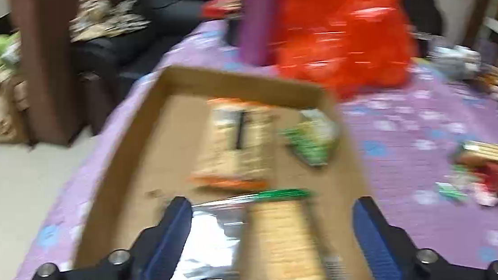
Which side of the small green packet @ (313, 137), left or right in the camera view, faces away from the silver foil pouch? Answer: right
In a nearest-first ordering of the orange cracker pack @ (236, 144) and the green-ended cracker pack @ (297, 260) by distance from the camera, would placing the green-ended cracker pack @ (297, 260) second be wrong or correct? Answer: wrong
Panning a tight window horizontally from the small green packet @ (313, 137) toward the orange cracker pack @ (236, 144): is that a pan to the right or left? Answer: left
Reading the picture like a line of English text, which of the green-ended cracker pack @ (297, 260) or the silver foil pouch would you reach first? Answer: the silver foil pouch
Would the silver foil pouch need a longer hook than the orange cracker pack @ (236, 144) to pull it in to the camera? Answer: no
